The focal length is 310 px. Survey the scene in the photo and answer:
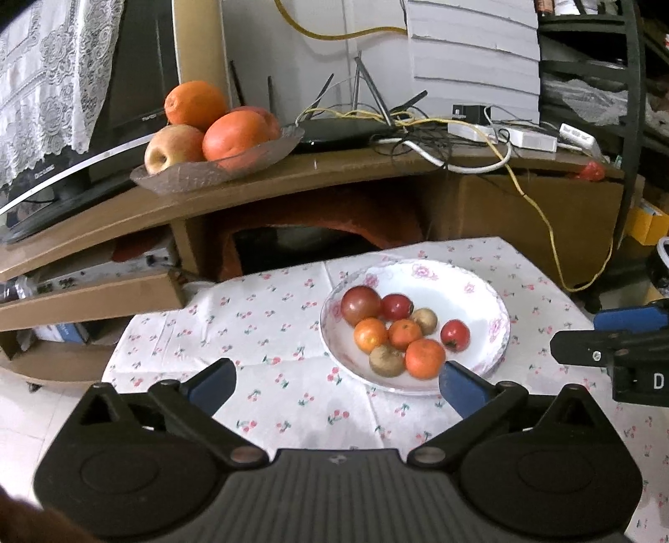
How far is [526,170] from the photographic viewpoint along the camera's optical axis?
1.355 ft

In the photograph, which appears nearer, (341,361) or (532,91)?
(341,361)

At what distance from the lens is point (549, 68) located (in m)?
0.559

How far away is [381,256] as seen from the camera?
42.5 centimetres

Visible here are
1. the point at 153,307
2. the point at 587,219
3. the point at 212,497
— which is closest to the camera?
the point at 212,497

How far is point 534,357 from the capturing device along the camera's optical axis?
25.8cm

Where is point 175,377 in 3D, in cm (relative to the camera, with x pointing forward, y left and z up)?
(28.6, 16.8, -9.3)

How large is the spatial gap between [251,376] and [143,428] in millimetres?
234

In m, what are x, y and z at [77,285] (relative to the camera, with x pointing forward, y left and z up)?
(0.360, 0.403, 0.005)

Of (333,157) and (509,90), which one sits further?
(509,90)

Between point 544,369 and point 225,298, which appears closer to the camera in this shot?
point 544,369

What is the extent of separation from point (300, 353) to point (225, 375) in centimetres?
18.2

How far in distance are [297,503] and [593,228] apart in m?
0.705

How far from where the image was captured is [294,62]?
58.7 centimetres

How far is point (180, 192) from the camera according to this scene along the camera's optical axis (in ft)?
1.166

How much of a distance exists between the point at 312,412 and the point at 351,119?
517 millimetres

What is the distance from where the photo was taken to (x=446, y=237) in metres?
0.508

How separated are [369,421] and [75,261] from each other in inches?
21.10

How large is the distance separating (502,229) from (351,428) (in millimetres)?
401

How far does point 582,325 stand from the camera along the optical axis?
274 mm

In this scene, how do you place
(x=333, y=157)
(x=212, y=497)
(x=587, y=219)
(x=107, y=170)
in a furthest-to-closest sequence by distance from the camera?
(x=107, y=170) → (x=587, y=219) → (x=333, y=157) → (x=212, y=497)

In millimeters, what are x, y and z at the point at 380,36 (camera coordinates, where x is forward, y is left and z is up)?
(563, -106, 613)

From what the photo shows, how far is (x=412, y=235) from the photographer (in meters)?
0.547
